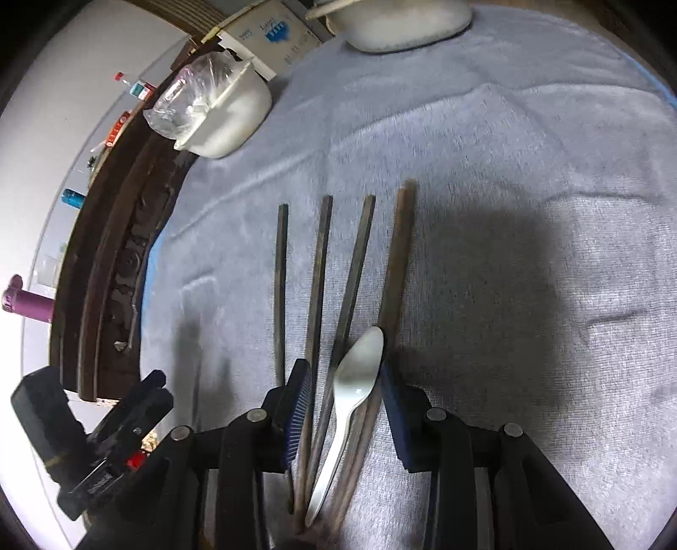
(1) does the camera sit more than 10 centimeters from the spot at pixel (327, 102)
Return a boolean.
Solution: True
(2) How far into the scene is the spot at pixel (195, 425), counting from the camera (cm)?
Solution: 21.6 centimeters.
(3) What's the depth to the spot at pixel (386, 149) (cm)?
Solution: The depth is 16.5 centimeters.
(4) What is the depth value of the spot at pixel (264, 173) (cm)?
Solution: 24.8 centimeters or so.
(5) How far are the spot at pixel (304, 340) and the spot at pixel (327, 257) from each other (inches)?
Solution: approx 2.2 inches
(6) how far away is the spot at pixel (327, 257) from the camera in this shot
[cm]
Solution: 16.9 centimeters from the camera.
